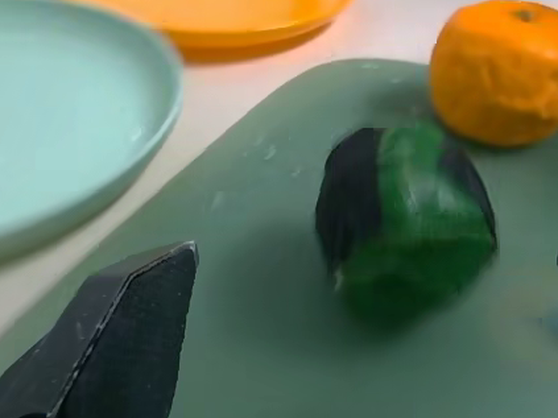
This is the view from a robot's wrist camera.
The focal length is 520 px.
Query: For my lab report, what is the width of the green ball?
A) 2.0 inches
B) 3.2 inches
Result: A)
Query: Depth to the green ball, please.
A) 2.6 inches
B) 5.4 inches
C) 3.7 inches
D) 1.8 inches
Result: B)
